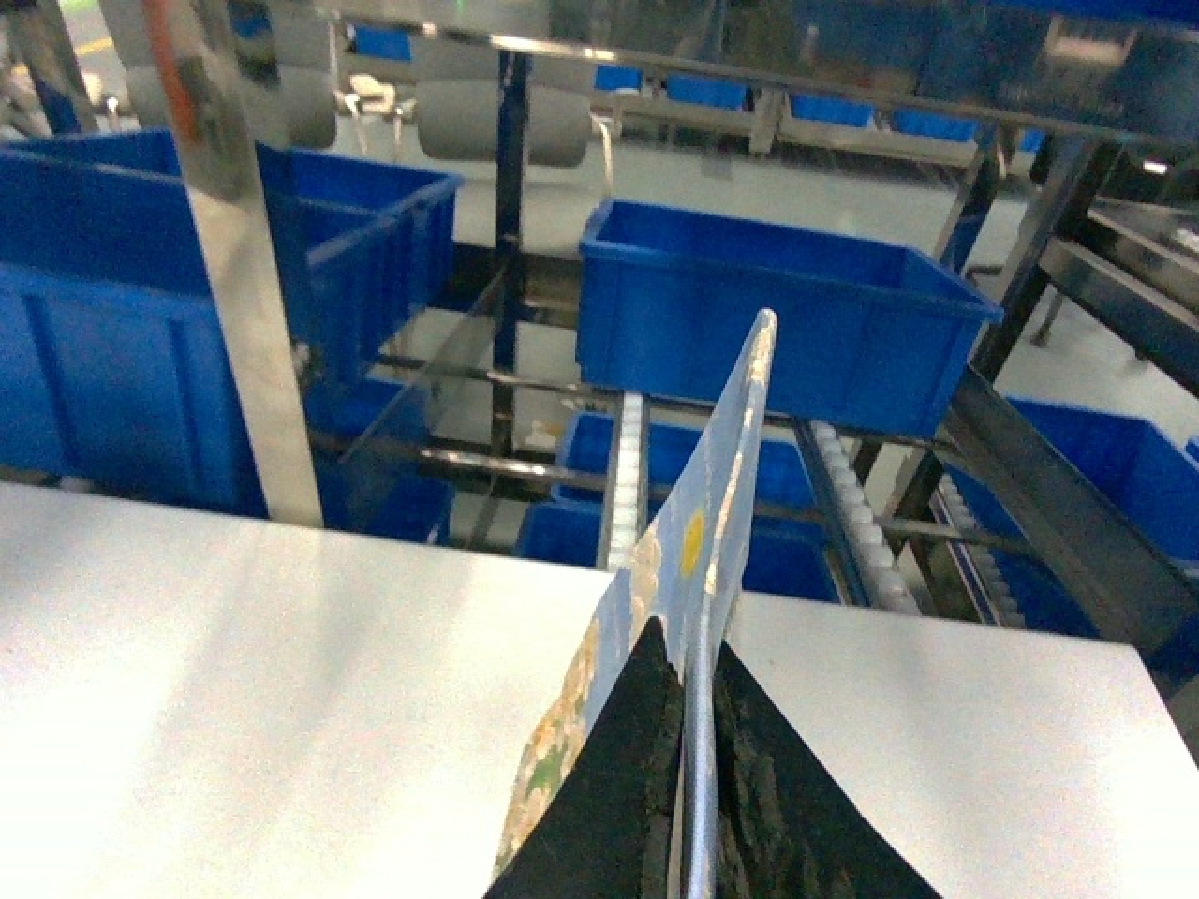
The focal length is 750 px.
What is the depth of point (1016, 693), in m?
0.468
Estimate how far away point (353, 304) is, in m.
0.744
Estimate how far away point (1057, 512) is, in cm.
75.6
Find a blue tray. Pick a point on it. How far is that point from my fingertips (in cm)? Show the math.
Where the fingertips would meet: at (680, 637), depth ~ 10.1 cm
Blue tray: at (881, 326), depth ~ 83.1 cm
Forward = object depth - fingertip depth = 83.1 - 10.1 = 73.0 cm
Right of the fingertips ~ 28.9 cm
Down from the fingertips ~ -18.1 cm
Distance = sqrt(forward**2 + right**2 + down**2) = sqrt(73.0**2 + 28.9**2 + (-18.1)**2) = 80.6 cm
